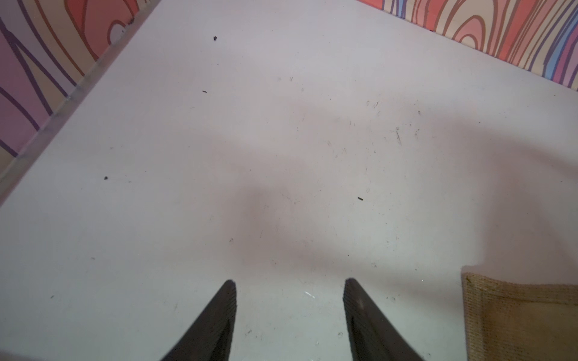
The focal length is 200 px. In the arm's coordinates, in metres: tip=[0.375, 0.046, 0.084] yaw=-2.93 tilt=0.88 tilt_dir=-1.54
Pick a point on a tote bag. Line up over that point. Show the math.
Tote bag: at (520, 315)
Going straight down, the gripper lands at: (269, 283)
Offset right in the picture: about 0.223 m
Offset up in the picture: about -0.027 m
Picture right, in the arm's axes = (cos(yaw), sin(yaw)) = (cos(-2.93), sin(-2.93)) = (-0.978, -0.210)
Picture up, in the arm's axes = (-sin(yaw), cos(yaw)) = (0.210, -0.978)
Move = offset right * picture right + offset up * picture up = 0.223 * (-0.978, -0.210) + (-0.027) * (0.210, -0.978) = (-0.224, -0.020) m
New position = tip + move = (0.375, 0.046) + (-0.224, -0.020) = (0.151, 0.026) m
Distance to move = sqrt((-0.224)^2 + (-0.020)^2) = 0.225 m
Lined up before the move (within 0.02 m)? 0.225 >= 0.02, so no
